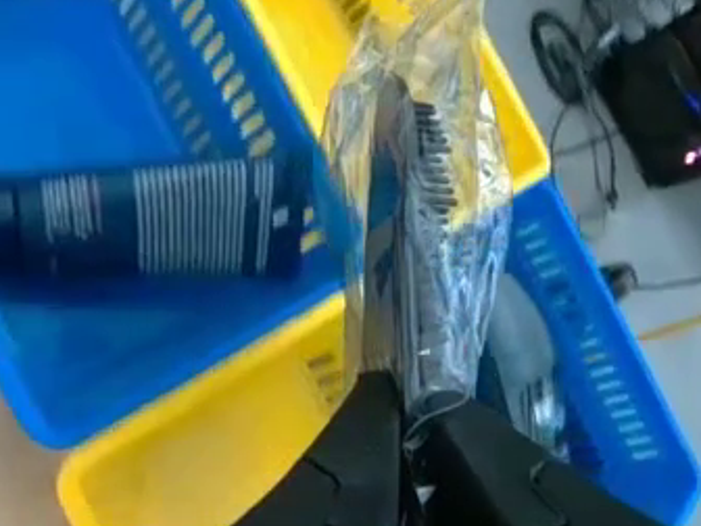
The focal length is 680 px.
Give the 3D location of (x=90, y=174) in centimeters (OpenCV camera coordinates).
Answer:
(-7.2, -2.4, 18.4)

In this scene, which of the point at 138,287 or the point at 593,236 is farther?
the point at 593,236

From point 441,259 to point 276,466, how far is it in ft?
0.50

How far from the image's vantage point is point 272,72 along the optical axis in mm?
210

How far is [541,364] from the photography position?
267 mm

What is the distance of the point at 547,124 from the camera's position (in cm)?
193.1

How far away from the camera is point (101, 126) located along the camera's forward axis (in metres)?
0.23

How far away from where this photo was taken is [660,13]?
2.35 meters

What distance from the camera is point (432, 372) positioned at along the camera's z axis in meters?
0.10

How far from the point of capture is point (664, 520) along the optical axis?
0.27 meters

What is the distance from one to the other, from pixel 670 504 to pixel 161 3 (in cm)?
27.4

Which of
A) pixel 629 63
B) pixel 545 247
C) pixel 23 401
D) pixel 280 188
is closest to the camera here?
pixel 23 401

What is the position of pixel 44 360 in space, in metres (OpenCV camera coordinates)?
(-0.090, 0.029, 0.195)

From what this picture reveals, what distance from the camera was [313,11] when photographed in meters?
0.31

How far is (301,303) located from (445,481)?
0.12 meters

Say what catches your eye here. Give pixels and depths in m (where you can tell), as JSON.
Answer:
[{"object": "dark tube", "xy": [126, 226], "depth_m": 0.187}, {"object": "bins", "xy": [163, 94], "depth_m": 0.242}, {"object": "clear-wrapped comb", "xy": [418, 220]}]

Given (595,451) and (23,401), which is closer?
(23,401)

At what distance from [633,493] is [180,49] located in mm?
255
